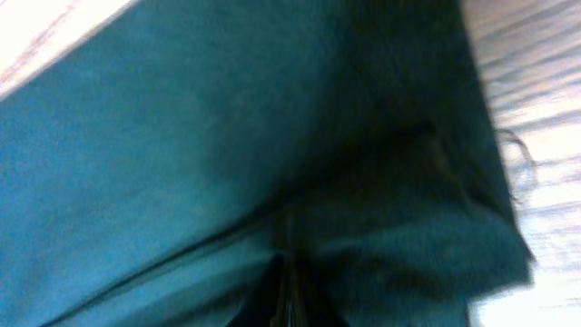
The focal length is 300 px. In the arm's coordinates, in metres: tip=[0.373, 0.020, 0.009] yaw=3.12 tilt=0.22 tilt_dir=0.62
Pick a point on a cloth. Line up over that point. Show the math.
Cloth: at (216, 109)
Spot straight below the gripper: (292, 247)
Gap right in the picture ≈ -0.024 m
Gap up in the picture ≈ 0.046 m
Picture right, in the arm's axes = (cos(yaw), sin(yaw)) = (cos(3.12), sin(3.12)) = (-1.000, 0.022)
Picture up, in the arm's axes = (-sin(yaw), cos(yaw)) = (-0.022, -1.000)
Move = gap right * picture right + gap up * picture up = -0.024 * (-1.000, 0.022) + 0.046 * (-0.022, -1.000) = (0.023, -0.047) m
New position = tip + move = (0.373, 0.020) + (0.023, -0.047) = (0.396, -0.027) m
Length of the move = sqrt(0.023^2 + (-0.047)^2) = 0.052 m
Lined up before moving (within 0.02 m)? 0.052 >= 0.02, so no
